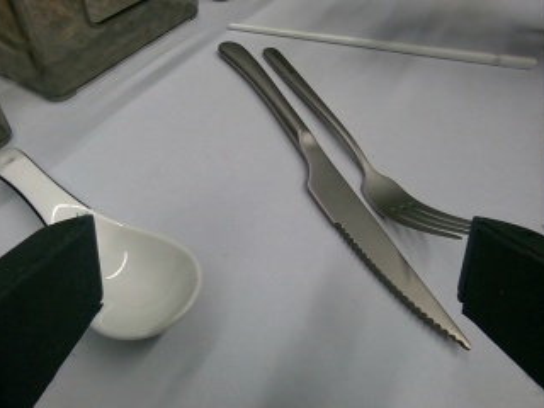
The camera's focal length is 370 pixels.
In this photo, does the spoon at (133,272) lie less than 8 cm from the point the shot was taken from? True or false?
False.
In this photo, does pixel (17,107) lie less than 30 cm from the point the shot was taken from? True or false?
True.
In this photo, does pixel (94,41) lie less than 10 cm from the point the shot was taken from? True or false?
False.
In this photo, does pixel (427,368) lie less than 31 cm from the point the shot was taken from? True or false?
True.
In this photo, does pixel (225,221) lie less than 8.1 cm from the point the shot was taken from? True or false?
False.
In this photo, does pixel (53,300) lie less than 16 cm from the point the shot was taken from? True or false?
True.
